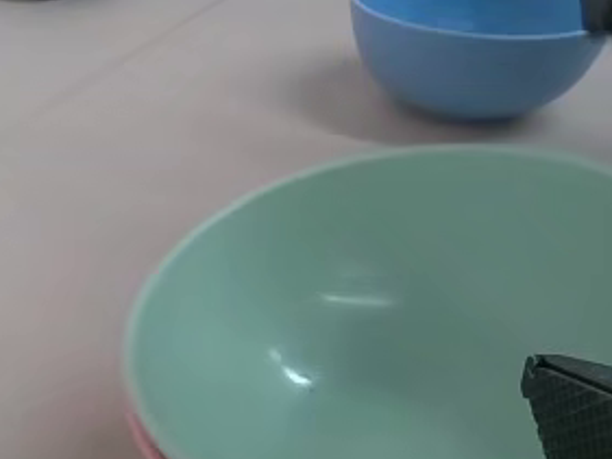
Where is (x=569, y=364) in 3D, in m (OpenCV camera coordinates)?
(0.030, 0.016, 0.103)

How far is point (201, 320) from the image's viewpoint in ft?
0.805

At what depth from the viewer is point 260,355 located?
0.856 ft

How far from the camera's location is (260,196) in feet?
0.868

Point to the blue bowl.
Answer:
(475, 35)

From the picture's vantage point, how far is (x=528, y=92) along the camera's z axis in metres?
0.457

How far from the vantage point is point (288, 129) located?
1.539 feet

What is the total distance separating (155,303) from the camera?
22.8 centimetres

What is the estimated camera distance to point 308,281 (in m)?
0.275

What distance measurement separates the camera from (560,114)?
485 millimetres

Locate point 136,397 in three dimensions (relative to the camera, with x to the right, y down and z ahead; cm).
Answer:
(-3.9, 3.9, 19.1)

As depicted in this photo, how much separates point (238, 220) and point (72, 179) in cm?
17.8

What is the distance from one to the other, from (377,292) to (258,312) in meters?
0.041

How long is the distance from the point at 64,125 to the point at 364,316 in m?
0.255
